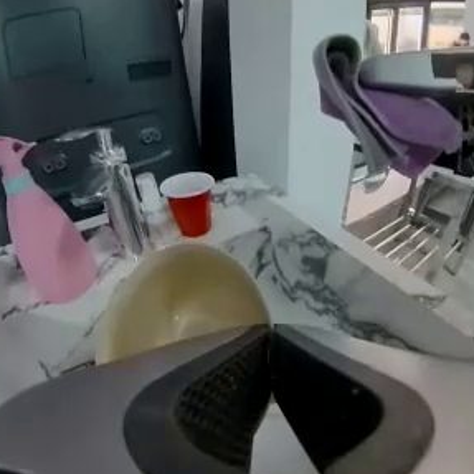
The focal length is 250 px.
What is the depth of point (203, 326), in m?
0.128
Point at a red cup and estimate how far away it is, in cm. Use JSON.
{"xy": [189, 192], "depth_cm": 32.9}
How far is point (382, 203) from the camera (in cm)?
124.1
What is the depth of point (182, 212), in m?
0.326
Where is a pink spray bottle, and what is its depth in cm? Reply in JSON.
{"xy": [56, 258], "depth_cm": 22.1}
